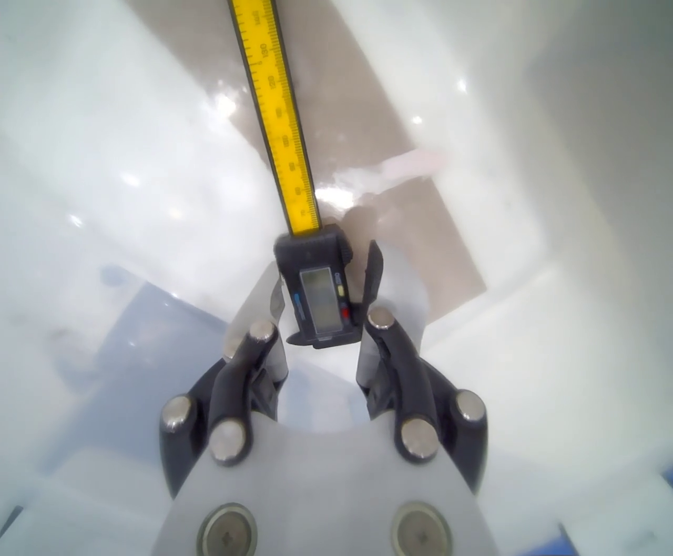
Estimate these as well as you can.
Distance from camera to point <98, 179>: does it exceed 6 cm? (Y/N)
Y
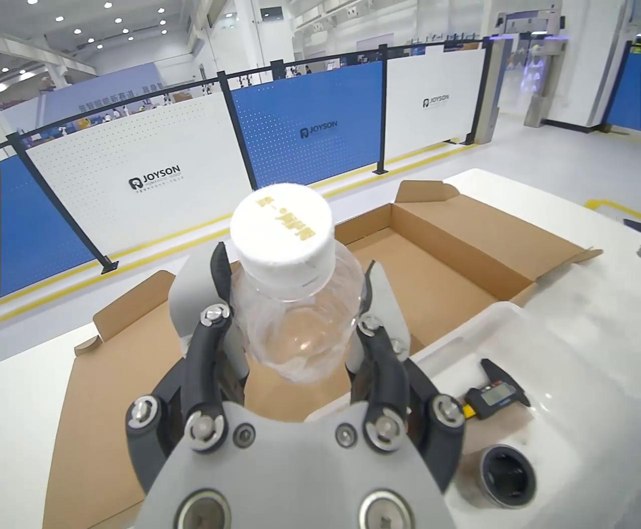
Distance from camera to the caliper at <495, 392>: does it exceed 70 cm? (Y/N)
N
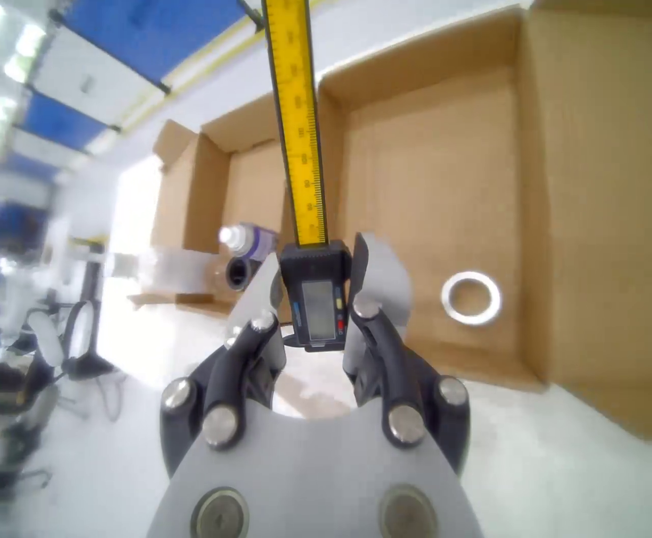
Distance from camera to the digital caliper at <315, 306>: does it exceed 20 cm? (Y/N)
N
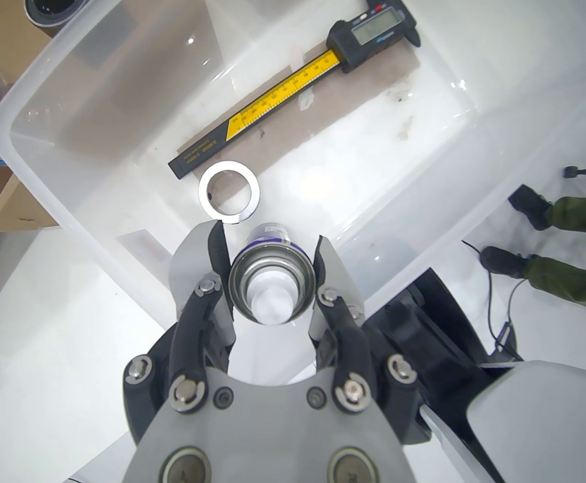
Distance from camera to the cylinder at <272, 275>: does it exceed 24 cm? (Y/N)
N
